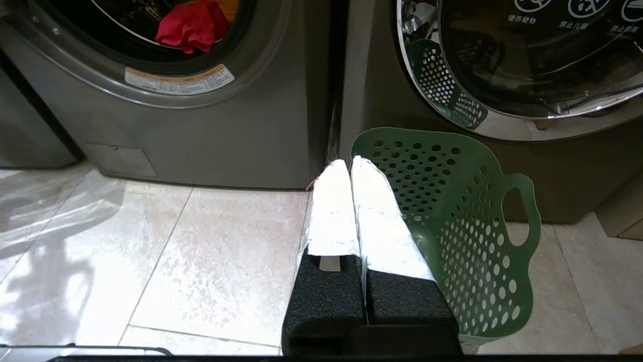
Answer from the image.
[request] Estimate the distance between the camera and the surface at x=272, y=42.
[reply] ~58.1 centimetres.
[request] Let me know the depth of the surface at x=463, y=259.
[reply] ~67.8 centimetres.
[request] For this image, determine the depth of the surface at x=479, y=119.
[reply] ~60.7 centimetres.
[request] Distance between the surface at x=463, y=259 and the surface at x=186, y=92 please
[reply] ~67.3 centimetres.
[request] which of the surface at x=186, y=92 and the surface at x=176, y=252 does the camera see from farther away
[reply] The surface at x=176, y=252.
